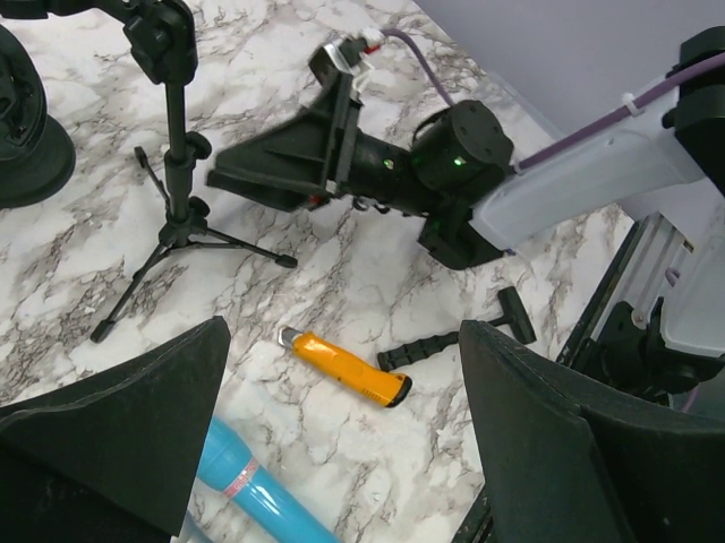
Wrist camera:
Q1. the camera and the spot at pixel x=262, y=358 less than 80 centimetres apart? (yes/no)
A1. Yes

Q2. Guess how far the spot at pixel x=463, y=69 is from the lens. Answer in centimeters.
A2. About 68.8 centimetres

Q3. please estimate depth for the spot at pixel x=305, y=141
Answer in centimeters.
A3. About 34.6 centimetres

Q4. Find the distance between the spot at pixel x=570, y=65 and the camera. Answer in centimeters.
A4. About 65.4 centimetres

